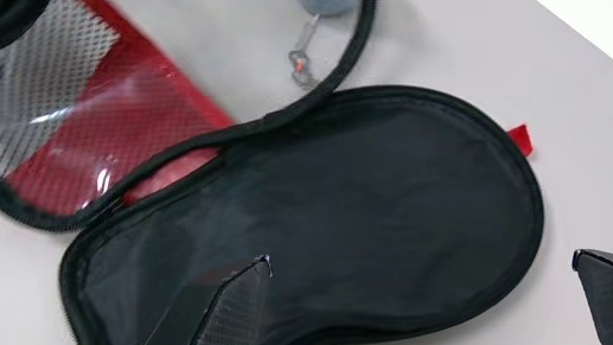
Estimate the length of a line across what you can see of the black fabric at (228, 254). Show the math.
Actual span ≈ 25.7 cm
Edges: (64, 298), (532, 173)
Apparent span = √((532 − 64)² + (298 − 173)²) = 484 px
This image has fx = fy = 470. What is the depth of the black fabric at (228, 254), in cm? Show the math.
Depth = focal length × actual span / apparent span = 470 × 25.7 / 484 = 25.0 cm
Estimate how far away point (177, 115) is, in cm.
27.3
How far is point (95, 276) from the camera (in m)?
0.227
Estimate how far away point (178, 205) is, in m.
0.247
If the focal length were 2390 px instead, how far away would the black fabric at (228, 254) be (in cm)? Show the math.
Depth = focal length × actual span / apparent span = 2390 × 25.7 / 484 = 126.9 cm
